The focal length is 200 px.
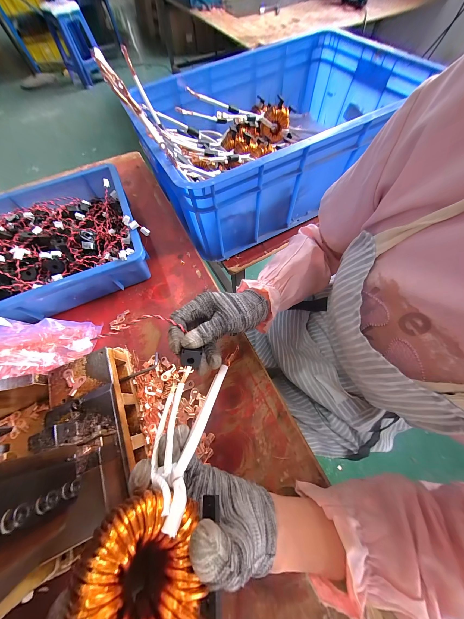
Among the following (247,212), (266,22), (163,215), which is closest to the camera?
(247,212)

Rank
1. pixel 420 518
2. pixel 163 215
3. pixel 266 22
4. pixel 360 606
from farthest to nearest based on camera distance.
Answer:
pixel 266 22 > pixel 163 215 > pixel 420 518 > pixel 360 606

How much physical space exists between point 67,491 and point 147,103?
67.7cm

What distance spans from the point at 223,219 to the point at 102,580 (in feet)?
1.43

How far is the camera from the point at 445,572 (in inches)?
6.64

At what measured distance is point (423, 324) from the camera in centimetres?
18.4

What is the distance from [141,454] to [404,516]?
300mm

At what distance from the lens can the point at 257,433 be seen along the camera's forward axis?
282 millimetres

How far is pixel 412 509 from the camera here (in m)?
0.21

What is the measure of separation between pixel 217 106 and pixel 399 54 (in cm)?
39.1

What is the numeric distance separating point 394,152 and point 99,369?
15.87 inches

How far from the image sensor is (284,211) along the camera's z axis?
45.5cm

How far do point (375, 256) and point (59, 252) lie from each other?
1.583ft

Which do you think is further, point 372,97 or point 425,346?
point 372,97

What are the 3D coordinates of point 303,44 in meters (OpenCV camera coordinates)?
(0.173, -0.639, 0.488)

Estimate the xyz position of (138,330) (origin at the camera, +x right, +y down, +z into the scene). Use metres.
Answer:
(-0.165, 0.036, 0.355)

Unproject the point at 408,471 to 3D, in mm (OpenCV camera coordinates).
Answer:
(603, 551, 689)

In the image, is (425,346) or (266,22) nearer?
(425,346)

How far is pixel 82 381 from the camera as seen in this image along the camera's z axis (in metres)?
0.27

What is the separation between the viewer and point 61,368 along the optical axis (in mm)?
272

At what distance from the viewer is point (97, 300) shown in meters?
0.38

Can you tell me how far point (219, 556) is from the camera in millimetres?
127

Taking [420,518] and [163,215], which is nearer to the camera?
[420,518]
